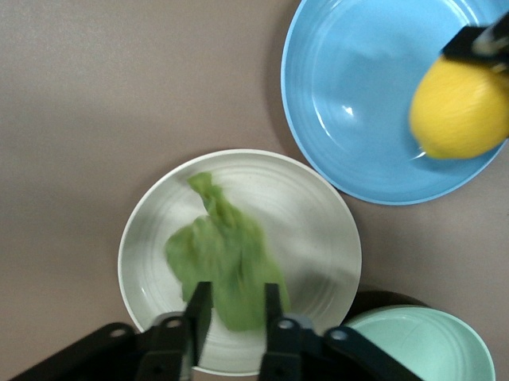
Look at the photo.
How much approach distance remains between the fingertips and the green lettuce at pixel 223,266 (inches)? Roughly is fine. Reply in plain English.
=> The forward offset of the green lettuce at pixel 223,266 from the gripper's fingertips along the tool axis is 3 in.
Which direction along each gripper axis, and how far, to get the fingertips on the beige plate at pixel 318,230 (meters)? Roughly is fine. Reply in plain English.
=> Measured from the fingertips in the gripper frame, the beige plate at pixel 318,230 lies 0.06 m right, 0.02 m up and 0.10 m forward.
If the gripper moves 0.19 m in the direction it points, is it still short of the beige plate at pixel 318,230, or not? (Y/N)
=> N
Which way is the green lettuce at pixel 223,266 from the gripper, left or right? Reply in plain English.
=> Relative to the gripper, the green lettuce at pixel 223,266 is on the left.
